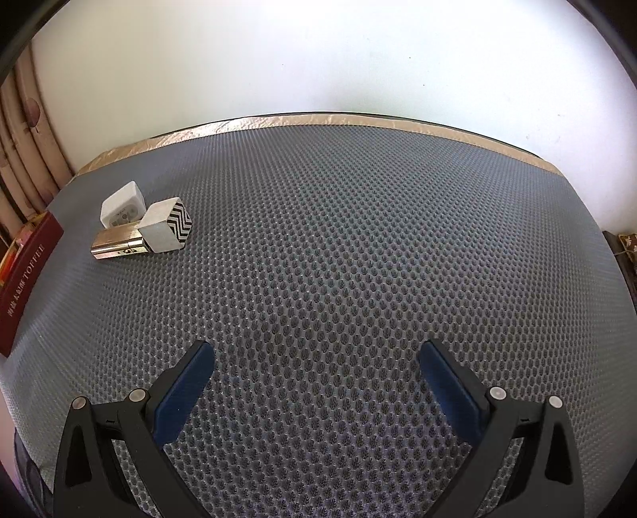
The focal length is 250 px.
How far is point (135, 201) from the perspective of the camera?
0.600ft

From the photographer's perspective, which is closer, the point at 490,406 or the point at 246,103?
the point at 490,406

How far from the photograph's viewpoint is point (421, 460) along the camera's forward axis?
79 mm

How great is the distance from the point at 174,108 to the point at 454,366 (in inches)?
23.08

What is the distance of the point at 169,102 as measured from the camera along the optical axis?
354mm

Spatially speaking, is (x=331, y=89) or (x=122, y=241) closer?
(x=122, y=241)

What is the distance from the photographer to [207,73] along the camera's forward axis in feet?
1.03

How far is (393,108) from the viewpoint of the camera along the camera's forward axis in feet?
1.15

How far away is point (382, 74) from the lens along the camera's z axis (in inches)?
12.17

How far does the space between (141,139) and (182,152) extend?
0.960 ft

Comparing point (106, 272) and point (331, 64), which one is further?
point (331, 64)

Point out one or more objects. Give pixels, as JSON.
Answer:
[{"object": "grey mesh mat", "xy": [358, 258]}, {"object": "white cube", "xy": [122, 205]}, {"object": "zigzag-patterned white block", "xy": [167, 228]}]

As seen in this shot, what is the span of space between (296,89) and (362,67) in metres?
0.12

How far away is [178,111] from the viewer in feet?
1.23

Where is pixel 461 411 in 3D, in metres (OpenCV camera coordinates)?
(0.048, 0.048, 0.062)

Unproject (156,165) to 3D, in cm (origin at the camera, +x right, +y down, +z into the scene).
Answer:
(-23.8, -15.3, 28.2)

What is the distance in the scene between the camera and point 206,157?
0.27 meters

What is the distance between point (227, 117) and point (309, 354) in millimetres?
467
